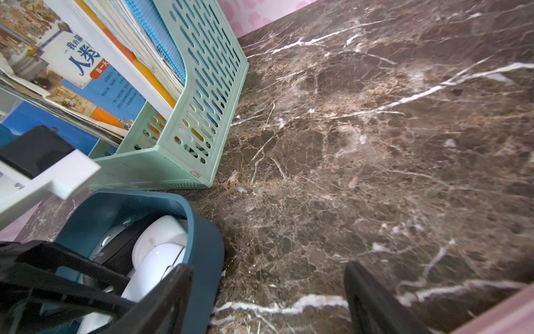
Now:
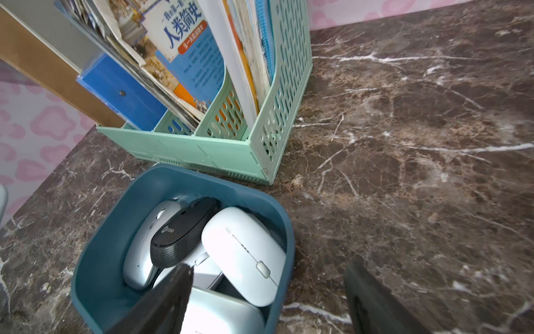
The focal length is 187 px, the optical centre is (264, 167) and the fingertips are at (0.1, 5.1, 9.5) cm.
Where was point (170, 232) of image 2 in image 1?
[100, 256]
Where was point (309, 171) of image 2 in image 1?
[243, 165]
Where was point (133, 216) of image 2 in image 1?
[84, 248]
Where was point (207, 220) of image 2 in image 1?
[139, 236]
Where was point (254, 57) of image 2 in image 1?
[152, 64]
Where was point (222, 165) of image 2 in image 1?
[159, 178]
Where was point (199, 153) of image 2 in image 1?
[132, 171]
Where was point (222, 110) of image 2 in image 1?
[151, 125]
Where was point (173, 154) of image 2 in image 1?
[118, 179]
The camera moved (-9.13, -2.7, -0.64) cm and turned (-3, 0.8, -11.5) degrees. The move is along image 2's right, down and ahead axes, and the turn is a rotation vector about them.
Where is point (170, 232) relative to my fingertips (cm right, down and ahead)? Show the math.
Match in image 1: (100, 256)
Lens distortion: small
Without the rotation = (100, 256) rotated by (3, -0.8, 11.5) degrees = (85, 211)
Parallax in x = 85 - 170 = -85 px
Pixels from centre = 85 - 264 = -179 px
Depth = (focal length * move right - pixels from centre * move ahead) / parallax = (187 * (-9.13) - (-179) * (-0.64)) / (-85) = (-1707.31 - 114.56) / (-85) = -1821.87 / (-85) = 21.4 cm
Right of the camera ~ -10.8 cm
Down from the camera ~ 6.9 cm
From the fingertips = (right, down, depth) - fingertips = (-10.8, 6.9, 21.4) - (0.1, 5.1, 9.5) = (-10.9, 1.8, 11.9) cm
If I closed now, would that point be between the fingertips? no
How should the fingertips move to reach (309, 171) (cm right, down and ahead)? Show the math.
Match in image 1: (243, 165)
Lens distortion: small
Without the rotation = (243, 165) rotated by (3, -0.8, 11.5) degrees = (242, 151)
Parallax in x = 242 - 309 = -67 px
Pixels from centre = 242 - 264 = -22 px
Depth = (focal length * move right - pixels from centre * move ahead) / parallax = (187 * (-9.13) - (-22) * (-0.64)) / (-67) = (-1707.31 - 14.08) / (-67) = -1721.39 / (-67) = 25.7 cm
Right of the camera = (x - centre x) * depth / focal length = (309 - 264) * 25.7 / 187 = 6.2 cm
Down from the camera = (y - centre y) * depth / focal length = (171 - 167) * 25.7 / 187 = 0.5 cm
From the fingertips = (right, down, depth) - fingertips = (6.2, 0.5, 25.7) - (0.1, 5.1, 9.5) = (6.1, -4.6, 16.2) cm
If I closed now, would that point be between the fingertips? no
